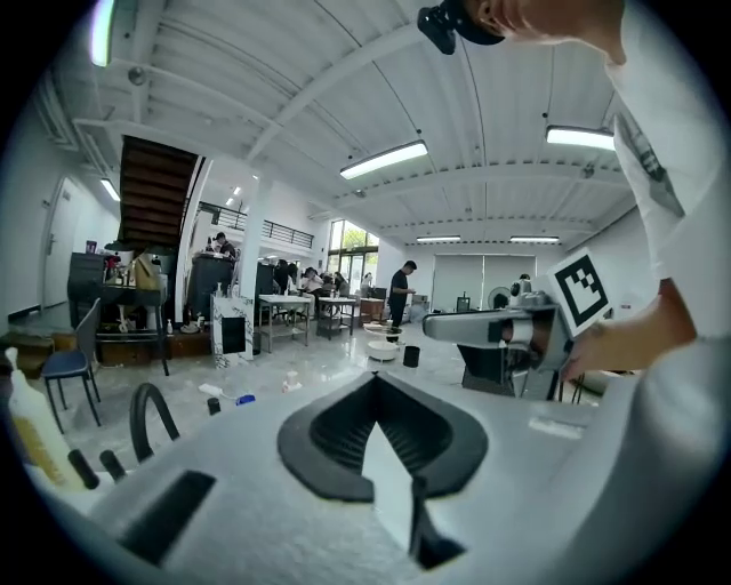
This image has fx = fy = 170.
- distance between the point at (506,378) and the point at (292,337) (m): 3.28
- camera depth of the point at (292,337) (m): 2.95
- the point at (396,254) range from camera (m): 5.09
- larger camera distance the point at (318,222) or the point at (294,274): point at (318,222)
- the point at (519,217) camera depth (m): 2.84
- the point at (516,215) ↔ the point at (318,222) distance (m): 5.80
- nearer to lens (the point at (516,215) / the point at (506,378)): point at (506,378)
